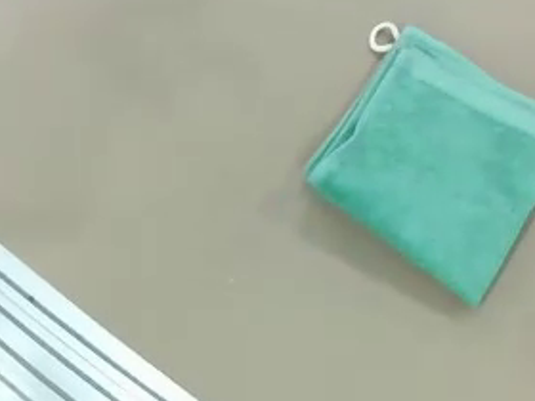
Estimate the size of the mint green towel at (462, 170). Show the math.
Physical size ≈ 16.9 cm
Endpoints: (360, 97), (526, 216)
Size in the image = sqrt((526 - 360)^2 + (216 - 97)^2) = 204 px
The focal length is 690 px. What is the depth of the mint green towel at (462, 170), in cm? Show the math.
Distance = focal length * physical size / size in the image = 690 * 16.9 / 204 = 57.2 cm
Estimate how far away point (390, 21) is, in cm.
60.8
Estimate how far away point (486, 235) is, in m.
0.54
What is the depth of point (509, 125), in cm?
56.0
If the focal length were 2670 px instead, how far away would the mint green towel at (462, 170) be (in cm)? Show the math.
Distance = focal length * physical size / size in the image = 2670 * 16.9 / 204 = 221.2 cm
